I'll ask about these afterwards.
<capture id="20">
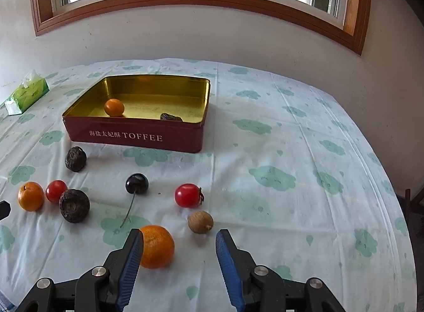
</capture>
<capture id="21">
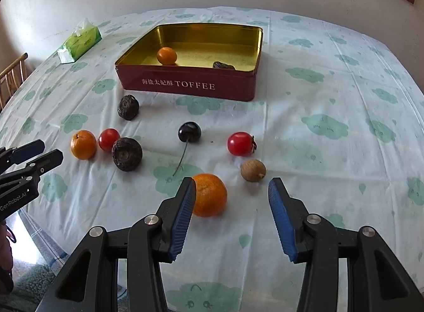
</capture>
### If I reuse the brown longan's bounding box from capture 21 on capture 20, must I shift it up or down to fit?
down

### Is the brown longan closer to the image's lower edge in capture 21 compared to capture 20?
no

